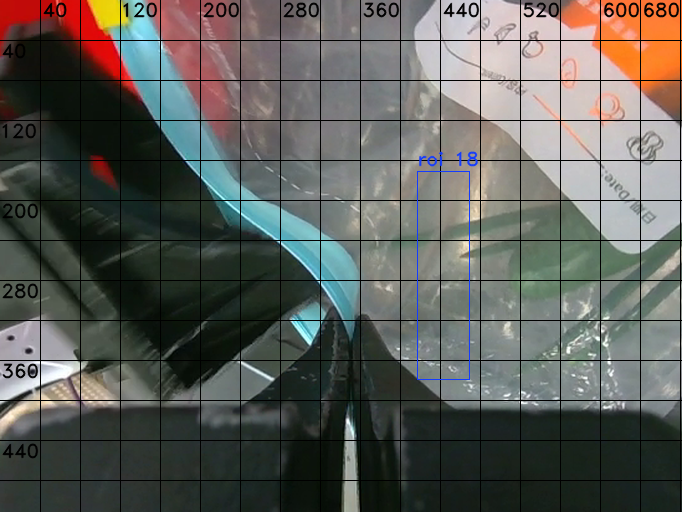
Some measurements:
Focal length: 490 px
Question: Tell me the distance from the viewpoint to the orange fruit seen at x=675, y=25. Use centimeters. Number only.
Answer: 24.5

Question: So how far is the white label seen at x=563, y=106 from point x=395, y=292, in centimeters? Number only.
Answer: 18.8

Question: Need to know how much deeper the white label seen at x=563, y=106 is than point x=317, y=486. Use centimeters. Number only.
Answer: 24.3

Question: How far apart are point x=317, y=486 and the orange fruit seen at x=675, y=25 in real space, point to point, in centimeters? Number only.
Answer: 30.0

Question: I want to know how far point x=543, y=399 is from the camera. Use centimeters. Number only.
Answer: 35.5

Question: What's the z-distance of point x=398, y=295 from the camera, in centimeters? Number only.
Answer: 40.2

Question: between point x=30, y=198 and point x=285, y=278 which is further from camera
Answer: point x=285, y=278

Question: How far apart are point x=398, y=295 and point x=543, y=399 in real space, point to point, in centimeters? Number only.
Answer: 13.6

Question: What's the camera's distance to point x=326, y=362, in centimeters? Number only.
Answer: 10.2

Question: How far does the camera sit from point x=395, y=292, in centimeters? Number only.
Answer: 40.2

